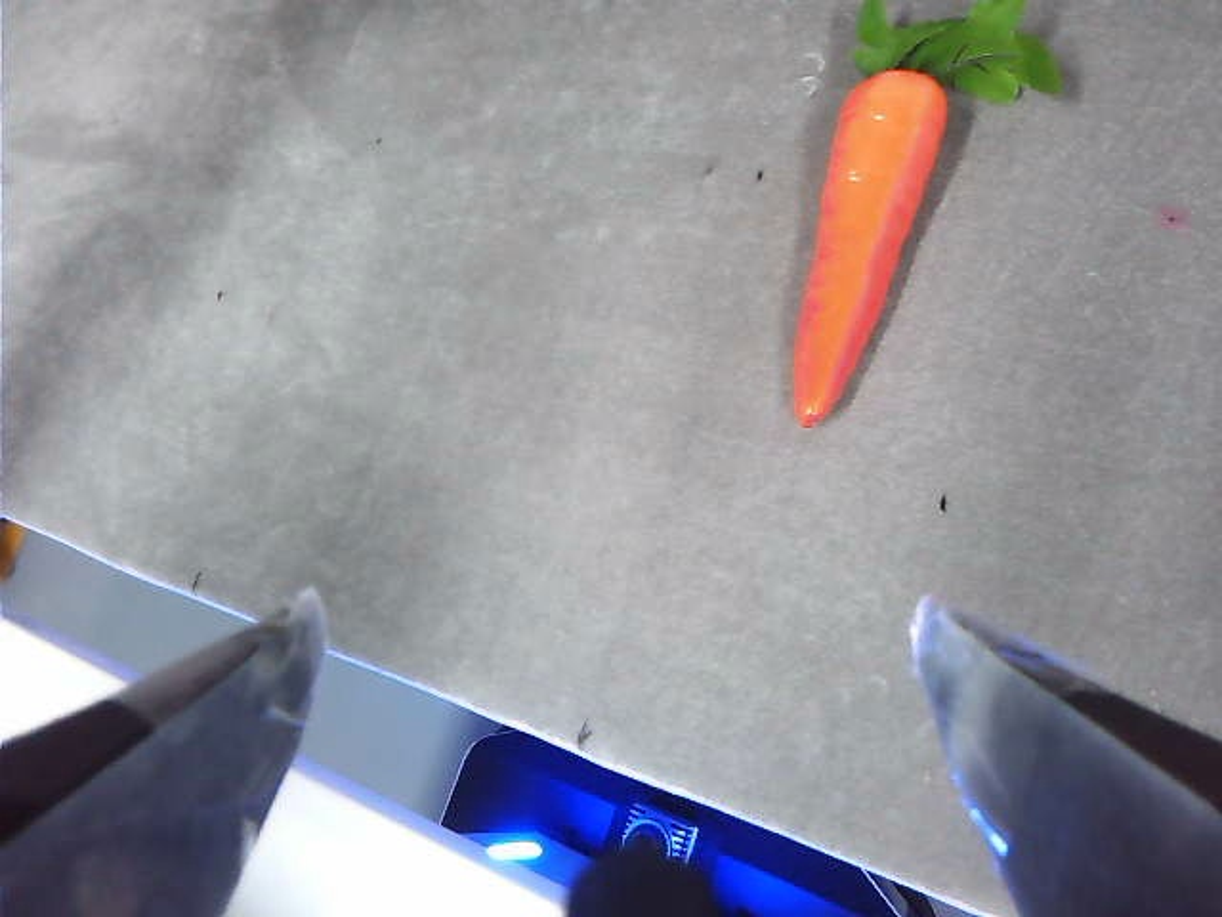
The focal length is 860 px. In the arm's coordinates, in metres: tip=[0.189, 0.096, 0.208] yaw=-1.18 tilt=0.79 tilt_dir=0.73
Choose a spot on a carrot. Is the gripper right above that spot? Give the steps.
Carrot: at (869, 230)
Going straight down, the gripper lands at: (798, 715)
Offset right in the image: about 0.044 m
Offset up in the image: about 0.171 m
Image right, in the arm's axes = (cos(yaw), sin(yaw)) = (cos(-1.18), sin(-1.18)) = (0.381, -0.925)
Image up, in the arm's axes = (-sin(yaw), cos(yaw)) = (0.925, 0.381)
Move = offset right * image right + offset up * image up = 0.044 * (0.381, -0.925) + 0.171 * (0.925, 0.381) = (0.175, 0.024) m
New position = tip + move = (0.189, 0.096) + (0.175, 0.024) = (0.364, 0.120) m
Distance to move = sqrt(0.175^2 + 0.024^2) = 0.177 m
Lined up (within 0.02 m)? 0.177 >= 0.02, so no
